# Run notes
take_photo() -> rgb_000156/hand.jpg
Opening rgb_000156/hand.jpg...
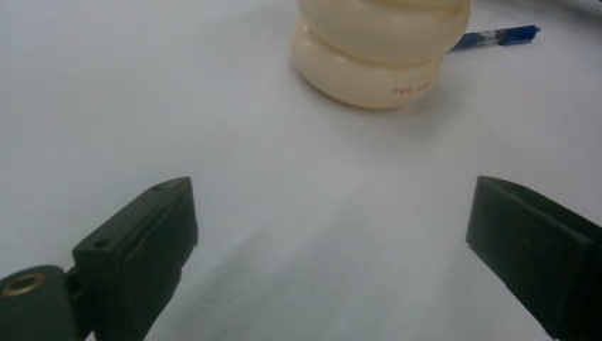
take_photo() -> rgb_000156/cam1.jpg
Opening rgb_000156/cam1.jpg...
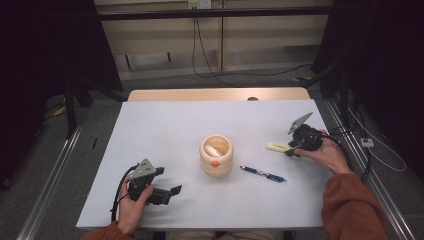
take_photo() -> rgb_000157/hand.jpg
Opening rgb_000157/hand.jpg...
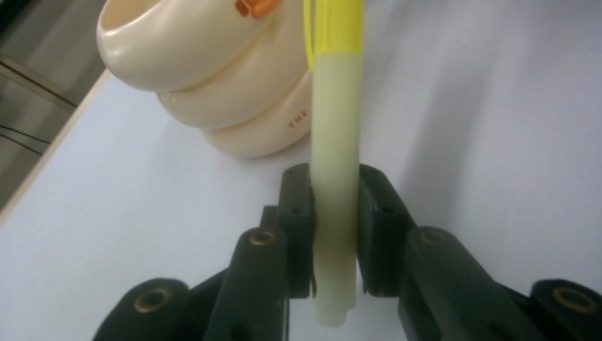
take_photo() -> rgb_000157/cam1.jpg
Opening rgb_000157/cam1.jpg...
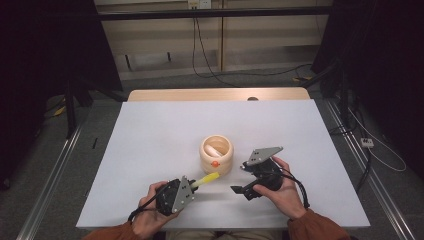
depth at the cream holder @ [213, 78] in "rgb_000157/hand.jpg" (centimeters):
13.8
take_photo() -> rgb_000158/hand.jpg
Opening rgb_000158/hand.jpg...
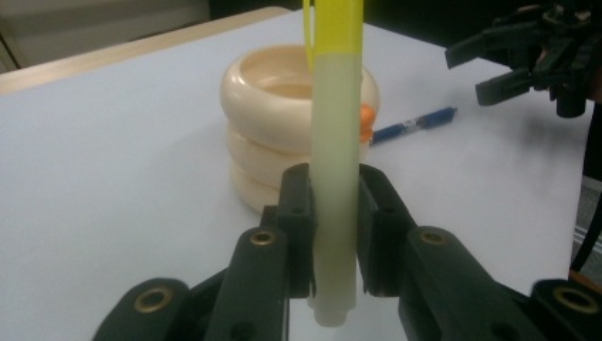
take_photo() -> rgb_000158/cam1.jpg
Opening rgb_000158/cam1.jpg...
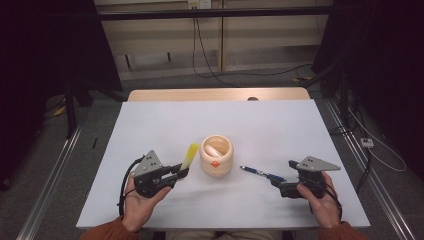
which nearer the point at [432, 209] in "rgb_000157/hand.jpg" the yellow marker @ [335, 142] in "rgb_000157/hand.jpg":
yellow marker @ [335, 142] in "rgb_000157/hand.jpg"
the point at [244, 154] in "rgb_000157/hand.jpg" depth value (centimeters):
18.4
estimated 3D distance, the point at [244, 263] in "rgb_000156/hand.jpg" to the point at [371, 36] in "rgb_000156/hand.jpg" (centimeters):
12.6
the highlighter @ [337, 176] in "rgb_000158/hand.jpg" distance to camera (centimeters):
8.9
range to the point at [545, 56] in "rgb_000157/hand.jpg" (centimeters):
14.1
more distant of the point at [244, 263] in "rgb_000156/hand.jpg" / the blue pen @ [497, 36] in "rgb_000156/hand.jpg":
blue pen @ [497, 36] in "rgb_000156/hand.jpg"
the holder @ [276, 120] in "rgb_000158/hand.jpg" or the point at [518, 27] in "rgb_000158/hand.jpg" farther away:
point at [518, 27] in "rgb_000158/hand.jpg"
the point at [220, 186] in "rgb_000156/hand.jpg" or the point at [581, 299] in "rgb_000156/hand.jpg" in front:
point at [581, 299] in "rgb_000156/hand.jpg"
